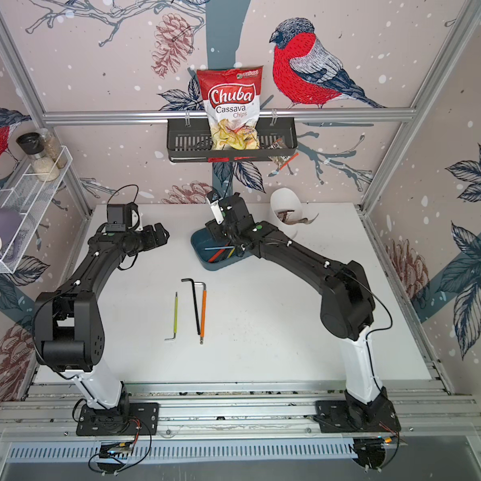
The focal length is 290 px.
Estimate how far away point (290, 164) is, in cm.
115.4
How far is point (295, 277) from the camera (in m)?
0.627
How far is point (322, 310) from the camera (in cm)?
56.6
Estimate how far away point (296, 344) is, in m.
0.870
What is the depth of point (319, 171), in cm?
118.0
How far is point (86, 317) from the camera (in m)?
0.472
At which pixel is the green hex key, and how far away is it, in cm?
(176, 300), 96.4 cm
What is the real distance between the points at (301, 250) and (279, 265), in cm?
6.8
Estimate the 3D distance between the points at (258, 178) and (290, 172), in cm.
13.0
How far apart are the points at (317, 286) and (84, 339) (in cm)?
42.6
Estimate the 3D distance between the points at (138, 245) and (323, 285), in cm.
48.6
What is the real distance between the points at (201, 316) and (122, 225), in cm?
39.6
